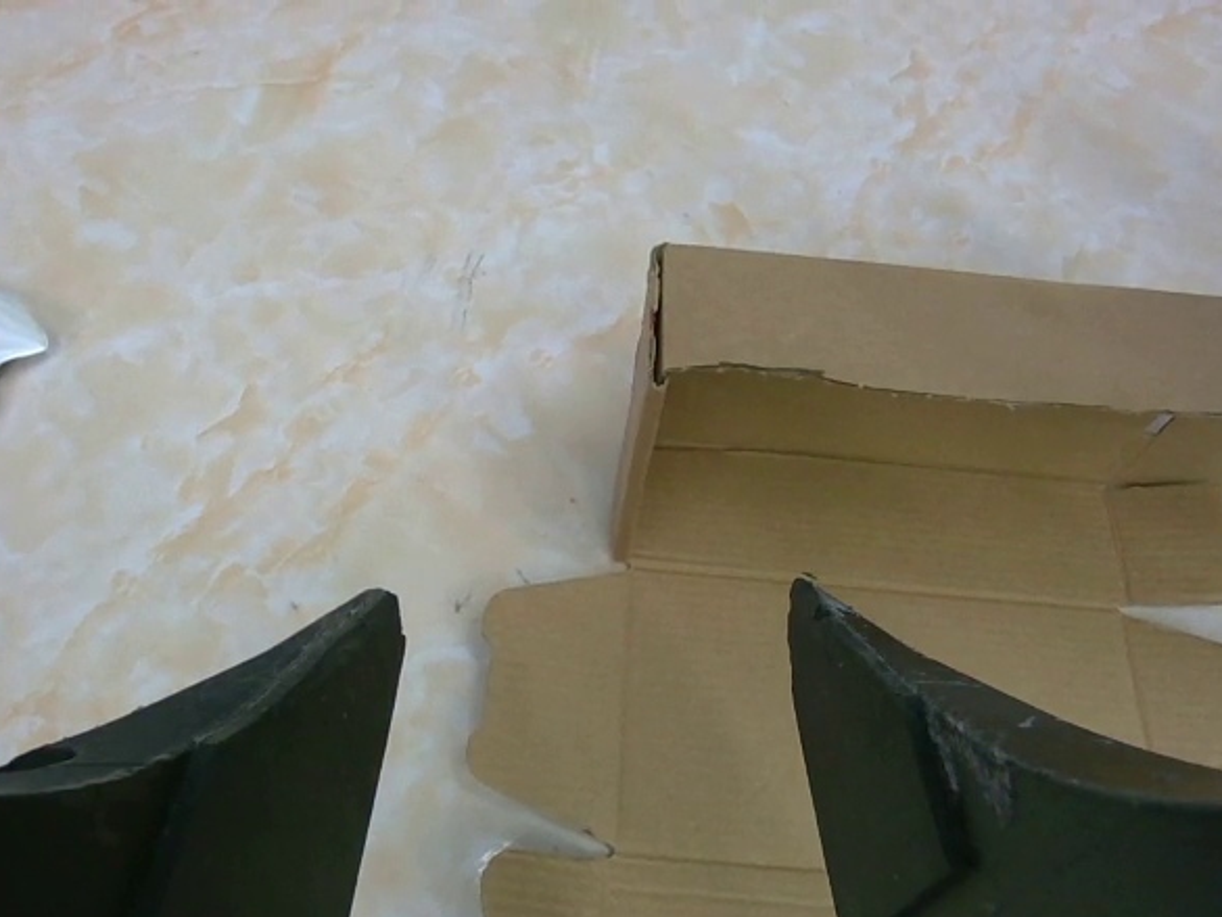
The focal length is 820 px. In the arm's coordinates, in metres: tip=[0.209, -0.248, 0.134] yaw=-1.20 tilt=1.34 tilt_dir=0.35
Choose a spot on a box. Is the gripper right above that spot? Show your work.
Box: at (999, 460)
Where the gripper would land: (574, 737)
Offset right in the picture ~ 0.152 m
Offset up in the picture ~ 0.095 m
Picture right, in the arm's axes = (cos(yaw), sin(yaw)) = (cos(-1.20), sin(-1.20)) = (0.362, -0.932)
Picture up, in the arm's axes = (-sin(yaw), cos(yaw)) = (0.932, 0.362)
Move = offset right * picture right + offset up * picture up = 0.152 * (0.362, -0.932) + 0.095 * (0.932, 0.362) = (0.144, -0.107) m
Target = tip + move = (0.209, -0.248) + (0.144, -0.107) = (0.353, -0.355) m
Length of the move = sqrt(0.144**2 + (-0.107)**2) = 0.179 m
Lined up (within 0.02 m)? 0.179 >= 0.02, so no
